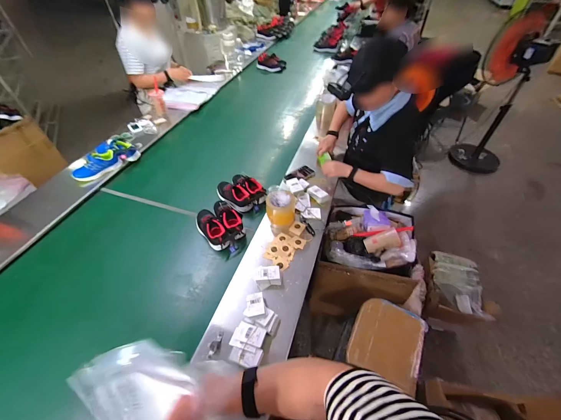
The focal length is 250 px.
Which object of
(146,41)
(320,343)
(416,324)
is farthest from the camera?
(146,41)

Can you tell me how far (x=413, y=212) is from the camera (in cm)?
191.4

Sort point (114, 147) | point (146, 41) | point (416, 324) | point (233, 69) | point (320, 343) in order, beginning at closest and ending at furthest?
1. point (416, 324)
2. point (114, 147)
3. point (320, 343)
4. point (146, 41)
5. point (233, 69)

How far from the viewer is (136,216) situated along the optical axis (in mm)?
1057

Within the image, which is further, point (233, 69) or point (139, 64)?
point (233, 69)

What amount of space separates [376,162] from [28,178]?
2396 millimetres

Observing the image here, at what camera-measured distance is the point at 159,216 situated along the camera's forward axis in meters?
1.055

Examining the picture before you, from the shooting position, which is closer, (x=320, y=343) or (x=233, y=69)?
(x=320, y=343)

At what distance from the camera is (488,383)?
1.116 metres

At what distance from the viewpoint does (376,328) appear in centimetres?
91.0

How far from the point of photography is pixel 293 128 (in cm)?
157.6

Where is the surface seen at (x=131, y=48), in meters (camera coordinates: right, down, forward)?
(-0.878, -0.952, 1.501)

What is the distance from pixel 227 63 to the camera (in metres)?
2.058

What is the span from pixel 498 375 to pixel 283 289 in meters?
1.234

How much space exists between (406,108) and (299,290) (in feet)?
2.550

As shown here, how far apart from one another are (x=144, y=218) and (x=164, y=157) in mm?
425

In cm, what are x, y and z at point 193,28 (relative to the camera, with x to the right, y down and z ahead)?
(-70.0, -146.7, 205.5)

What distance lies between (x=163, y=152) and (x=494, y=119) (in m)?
2.452

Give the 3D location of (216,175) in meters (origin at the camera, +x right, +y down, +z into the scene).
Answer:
(-0.333, -0.179, 1.330)

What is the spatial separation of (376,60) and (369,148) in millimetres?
360

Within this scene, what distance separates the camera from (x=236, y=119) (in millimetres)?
1675

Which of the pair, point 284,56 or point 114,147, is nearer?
point 114,147

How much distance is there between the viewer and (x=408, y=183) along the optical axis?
100.9cm
